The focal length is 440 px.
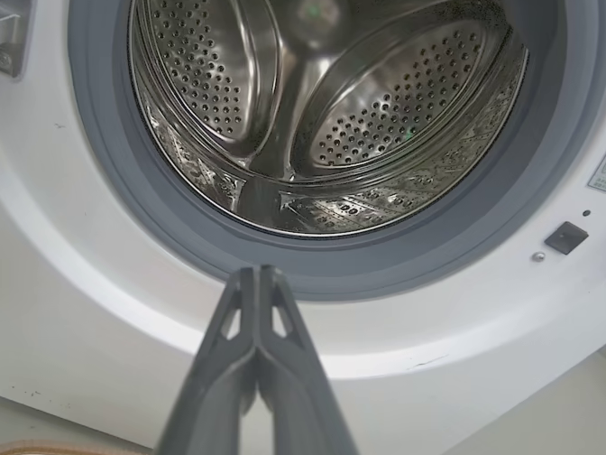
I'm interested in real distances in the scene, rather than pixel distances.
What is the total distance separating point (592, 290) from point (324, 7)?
46.9 cm

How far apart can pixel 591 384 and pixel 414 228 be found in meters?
1.194

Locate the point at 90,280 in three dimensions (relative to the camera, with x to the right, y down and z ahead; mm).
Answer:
(-186, 46, 372)

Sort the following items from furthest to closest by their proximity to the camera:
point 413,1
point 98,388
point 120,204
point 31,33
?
point 413,1, point 98,388, point 120,204, point 31,33

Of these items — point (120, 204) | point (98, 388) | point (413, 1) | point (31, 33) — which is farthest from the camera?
point (413, 1)

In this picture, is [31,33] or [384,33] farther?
[384,33]

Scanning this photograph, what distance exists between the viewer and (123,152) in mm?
321

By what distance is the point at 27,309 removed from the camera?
1.258 ft

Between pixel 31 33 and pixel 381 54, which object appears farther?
pixel 381 54

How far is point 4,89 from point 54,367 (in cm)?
28.1

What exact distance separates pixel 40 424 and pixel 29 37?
43.5 centimetres

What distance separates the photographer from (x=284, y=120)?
69.5 centimetres

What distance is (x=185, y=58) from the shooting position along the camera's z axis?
0.660 meters

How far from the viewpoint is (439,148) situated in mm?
691

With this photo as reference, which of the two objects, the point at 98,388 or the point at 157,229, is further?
the point at 98,388

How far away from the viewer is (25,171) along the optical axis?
0.329 meters

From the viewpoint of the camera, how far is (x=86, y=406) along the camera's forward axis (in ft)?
1.531

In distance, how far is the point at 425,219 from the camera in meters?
0.396

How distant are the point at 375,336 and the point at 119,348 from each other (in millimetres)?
242

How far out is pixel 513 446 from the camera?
90.4cm

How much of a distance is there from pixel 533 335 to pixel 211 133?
21.03 inches

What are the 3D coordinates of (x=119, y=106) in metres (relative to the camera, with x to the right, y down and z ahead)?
(-0.130, -0.085, 0.308)

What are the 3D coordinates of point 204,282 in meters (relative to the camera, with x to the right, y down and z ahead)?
(-0.088, 0.049, 0.385)
